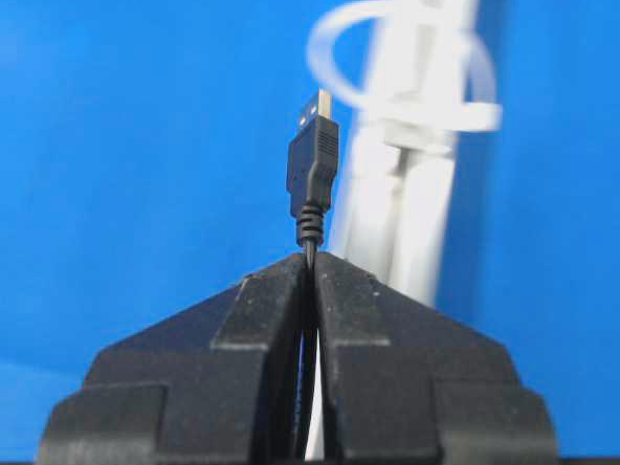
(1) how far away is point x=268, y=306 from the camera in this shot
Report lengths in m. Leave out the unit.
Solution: 0.116
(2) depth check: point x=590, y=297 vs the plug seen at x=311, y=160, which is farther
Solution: point x=590, y=297
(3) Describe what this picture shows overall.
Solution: Two dark gripper fingers come up from the bottom of the view, with a black USB cable between them and its metal connector pointing up. Behind them is a blurry white object with a curved loop near its top. The background is a plain blue surface.
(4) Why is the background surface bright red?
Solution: The background surface is blue, not red.
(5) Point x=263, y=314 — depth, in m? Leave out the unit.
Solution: 0.112
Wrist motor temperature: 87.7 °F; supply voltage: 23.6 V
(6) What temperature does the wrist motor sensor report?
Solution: The wrist motor temperature is 87.7 °F.
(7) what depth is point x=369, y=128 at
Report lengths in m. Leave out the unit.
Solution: 0.219
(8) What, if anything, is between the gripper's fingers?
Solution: A black USB cable
